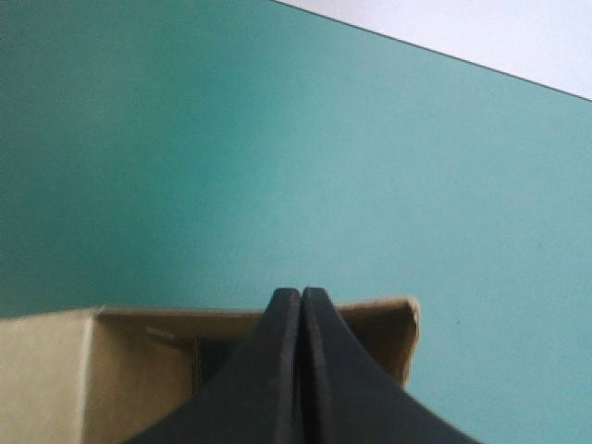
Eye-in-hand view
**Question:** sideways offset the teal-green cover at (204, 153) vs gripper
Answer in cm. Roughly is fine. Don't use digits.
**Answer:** seven centimetres left

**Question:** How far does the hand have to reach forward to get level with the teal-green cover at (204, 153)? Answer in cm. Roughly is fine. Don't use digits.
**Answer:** twenty-five centimetres

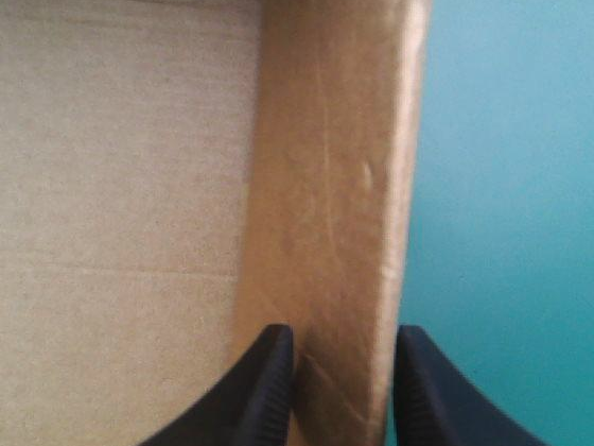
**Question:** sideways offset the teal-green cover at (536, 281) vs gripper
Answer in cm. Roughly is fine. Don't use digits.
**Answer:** seven centimetres right

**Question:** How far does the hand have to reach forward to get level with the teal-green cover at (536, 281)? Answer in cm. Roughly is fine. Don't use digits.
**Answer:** seven centimetres

